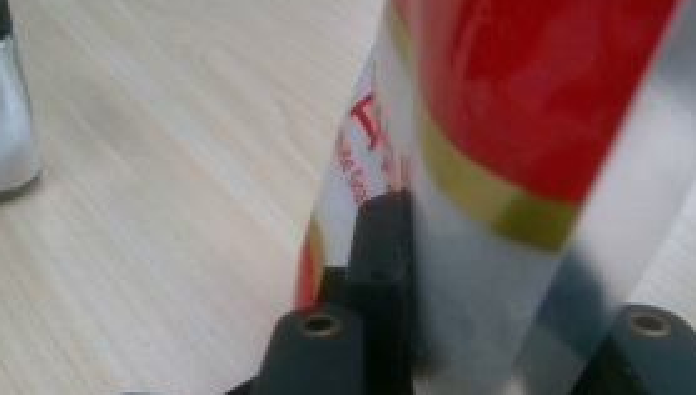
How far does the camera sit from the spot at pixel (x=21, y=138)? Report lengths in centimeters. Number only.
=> 22.3
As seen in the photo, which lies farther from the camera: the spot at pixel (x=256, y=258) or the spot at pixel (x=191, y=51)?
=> spot at pixel (x=191, y=51)
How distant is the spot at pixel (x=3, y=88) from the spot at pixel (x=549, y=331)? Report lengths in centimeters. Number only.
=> 21.1
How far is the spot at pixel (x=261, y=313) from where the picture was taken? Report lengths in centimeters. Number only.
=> 21.5
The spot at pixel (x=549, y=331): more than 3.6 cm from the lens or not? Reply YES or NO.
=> YES
